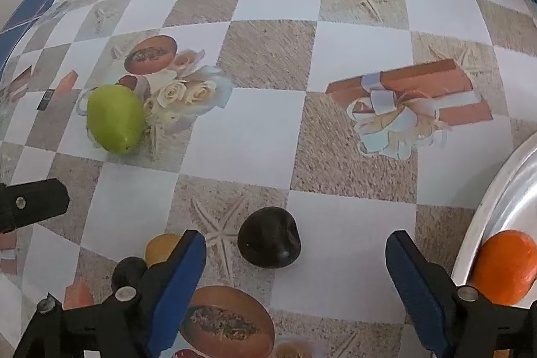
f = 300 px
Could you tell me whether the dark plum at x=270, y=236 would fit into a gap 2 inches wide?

Yes

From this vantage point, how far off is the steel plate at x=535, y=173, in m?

0.121 meters

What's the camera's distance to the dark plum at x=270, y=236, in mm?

124 millimeters

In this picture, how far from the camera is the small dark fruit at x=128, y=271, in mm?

126 millimeters

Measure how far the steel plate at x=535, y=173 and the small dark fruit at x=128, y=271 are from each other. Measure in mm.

222 millimeters

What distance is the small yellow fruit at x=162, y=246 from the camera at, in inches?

5.0 inches

